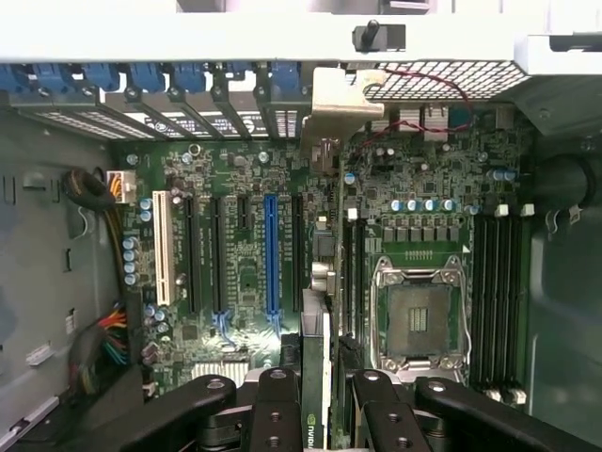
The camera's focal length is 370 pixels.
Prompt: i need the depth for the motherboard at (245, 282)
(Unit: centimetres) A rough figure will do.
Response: 29 centimetres

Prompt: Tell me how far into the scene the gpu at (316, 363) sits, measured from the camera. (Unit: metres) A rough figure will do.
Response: 0.13 metres

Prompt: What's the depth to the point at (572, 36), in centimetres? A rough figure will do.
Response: 15 centimetres

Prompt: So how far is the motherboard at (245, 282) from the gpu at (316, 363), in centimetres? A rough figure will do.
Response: 17 centimetres

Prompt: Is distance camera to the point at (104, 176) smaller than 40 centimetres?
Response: yes

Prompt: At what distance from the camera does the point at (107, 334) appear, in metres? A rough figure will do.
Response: 0.25 metres

